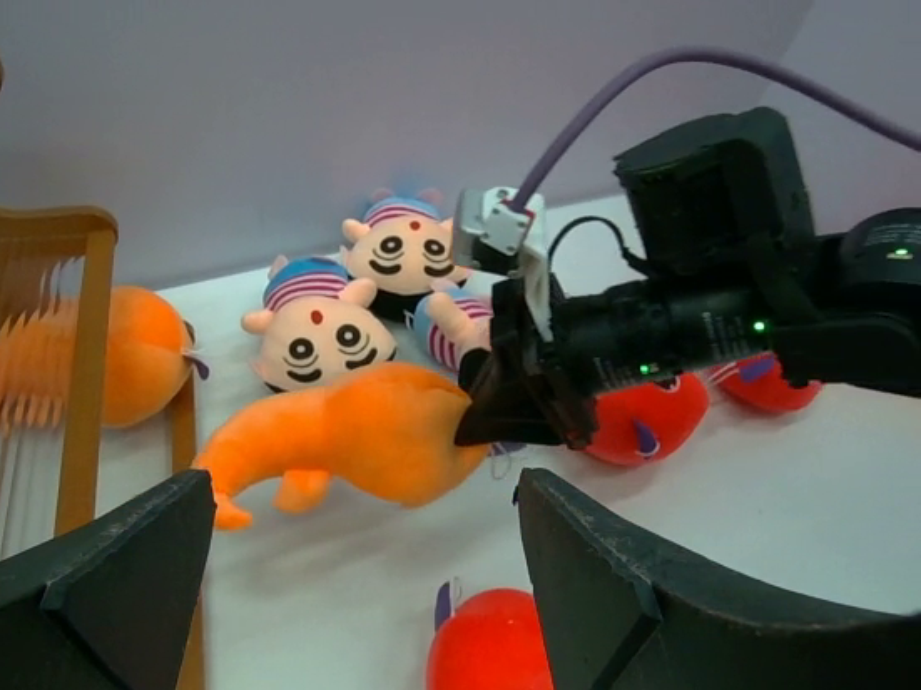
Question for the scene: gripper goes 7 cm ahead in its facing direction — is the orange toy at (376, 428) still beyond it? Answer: Yes.
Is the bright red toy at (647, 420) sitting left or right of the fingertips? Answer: Right.
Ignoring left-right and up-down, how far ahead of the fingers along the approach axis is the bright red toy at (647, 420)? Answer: 24.7 cm.
